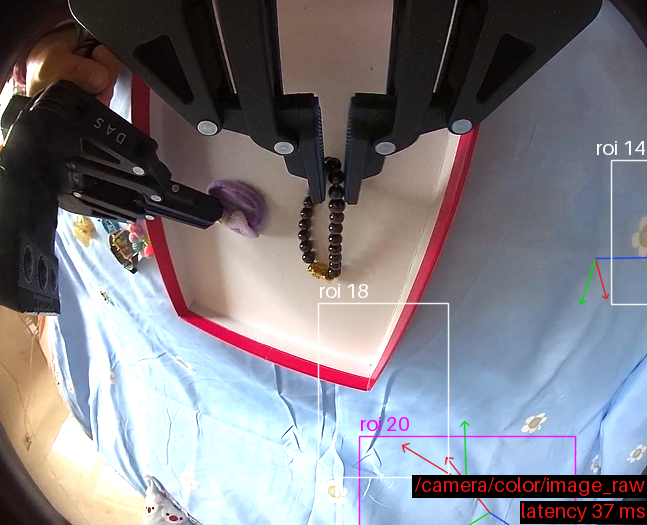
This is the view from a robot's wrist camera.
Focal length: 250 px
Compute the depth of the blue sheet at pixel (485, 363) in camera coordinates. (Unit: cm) 19.7 centimetres
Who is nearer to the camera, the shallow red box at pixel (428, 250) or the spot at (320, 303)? the shallow red box at pixel (428, 250)
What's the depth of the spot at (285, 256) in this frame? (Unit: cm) 17.5 centimetres
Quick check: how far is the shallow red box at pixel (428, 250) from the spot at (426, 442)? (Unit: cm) 31.7 centimetres
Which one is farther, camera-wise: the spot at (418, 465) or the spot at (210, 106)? the spot at (418, 465)
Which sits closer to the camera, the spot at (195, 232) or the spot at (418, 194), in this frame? the spot at (418, 194)
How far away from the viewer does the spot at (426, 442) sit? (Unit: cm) 27.1 centimetres
